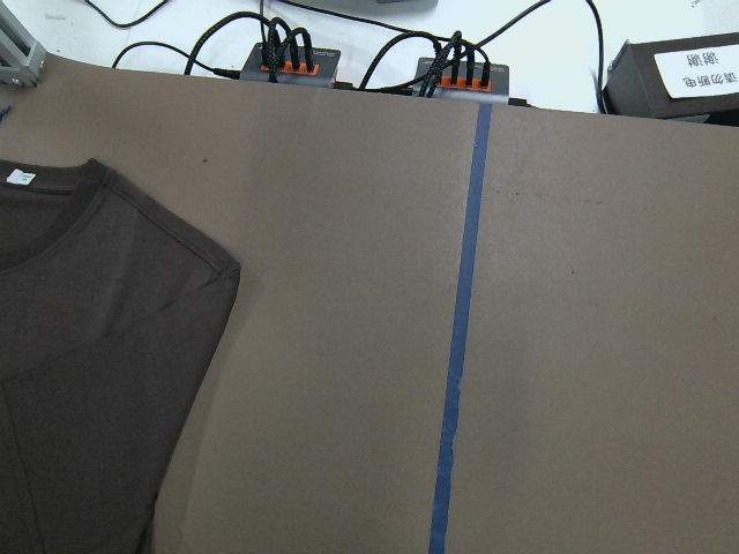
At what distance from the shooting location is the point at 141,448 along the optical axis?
36.1 cm

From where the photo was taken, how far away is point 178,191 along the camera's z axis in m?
0.420

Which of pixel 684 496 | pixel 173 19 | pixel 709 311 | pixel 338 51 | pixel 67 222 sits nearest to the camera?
pixel 684 496

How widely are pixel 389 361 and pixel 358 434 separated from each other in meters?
0.053

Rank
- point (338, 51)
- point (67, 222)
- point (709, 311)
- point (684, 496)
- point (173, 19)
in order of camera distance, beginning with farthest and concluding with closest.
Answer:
point (173, 19) → point (338, 51) → point (67, 222) → point (709, 311) → point (684, 496)

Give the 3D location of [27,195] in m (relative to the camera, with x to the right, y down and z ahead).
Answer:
(-0.273, -0.063, 0.423)

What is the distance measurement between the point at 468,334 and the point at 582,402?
0.286 feet

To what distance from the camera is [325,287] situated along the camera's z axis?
1.281 feet

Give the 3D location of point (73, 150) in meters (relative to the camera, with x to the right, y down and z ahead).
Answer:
(-0.243, -0.102, 0.435)

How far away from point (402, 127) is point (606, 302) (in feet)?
0.670

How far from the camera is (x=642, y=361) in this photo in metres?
0.364

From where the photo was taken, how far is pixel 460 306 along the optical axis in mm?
382

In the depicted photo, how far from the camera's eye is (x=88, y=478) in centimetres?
35.6

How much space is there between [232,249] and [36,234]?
0.156m

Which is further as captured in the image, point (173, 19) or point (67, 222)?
point (173, 19)

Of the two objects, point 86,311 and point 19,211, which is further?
point 19,211

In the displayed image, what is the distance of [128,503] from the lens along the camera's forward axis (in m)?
0.350

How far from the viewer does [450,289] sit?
1.266ft

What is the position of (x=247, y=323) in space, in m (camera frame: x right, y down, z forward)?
(-0.089, 0.035, 0.385)

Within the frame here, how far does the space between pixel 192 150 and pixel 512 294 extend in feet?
0.901

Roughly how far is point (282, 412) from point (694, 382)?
0.279m

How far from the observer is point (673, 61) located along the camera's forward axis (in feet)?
1.557

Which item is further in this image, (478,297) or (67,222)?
(67,222)
